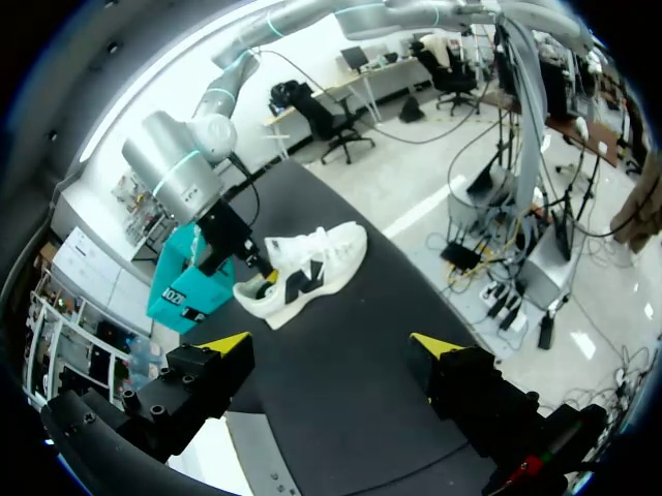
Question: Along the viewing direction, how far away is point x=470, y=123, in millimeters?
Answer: 1841 millimeters

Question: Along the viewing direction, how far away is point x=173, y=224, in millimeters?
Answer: 2851 millimeters

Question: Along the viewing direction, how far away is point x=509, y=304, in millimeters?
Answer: 711 millimeters

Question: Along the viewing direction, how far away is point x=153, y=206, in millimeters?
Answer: 2411 millimeters

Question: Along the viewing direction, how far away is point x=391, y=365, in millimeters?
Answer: 304 millimeters

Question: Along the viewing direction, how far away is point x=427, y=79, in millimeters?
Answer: 2950 millimeters

